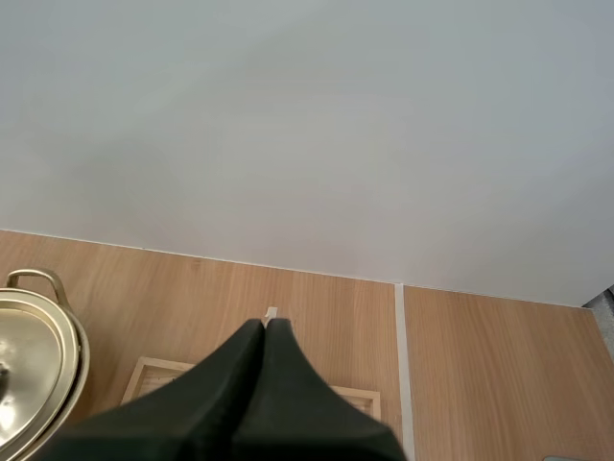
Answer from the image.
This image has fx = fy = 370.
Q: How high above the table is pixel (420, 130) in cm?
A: 24.4 cm
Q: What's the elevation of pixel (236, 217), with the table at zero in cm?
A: 9.6 cm
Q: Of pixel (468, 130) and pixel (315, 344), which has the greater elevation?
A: Pixel (468, 130)
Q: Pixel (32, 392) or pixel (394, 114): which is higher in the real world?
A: Pixel (394, 114)
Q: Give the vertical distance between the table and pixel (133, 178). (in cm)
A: 13.8 cm
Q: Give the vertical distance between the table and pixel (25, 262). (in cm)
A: 0.0 cm
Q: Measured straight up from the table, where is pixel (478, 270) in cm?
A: 5.5 cm
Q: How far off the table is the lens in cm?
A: 43.0 cm
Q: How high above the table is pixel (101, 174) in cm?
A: 13.9 cm
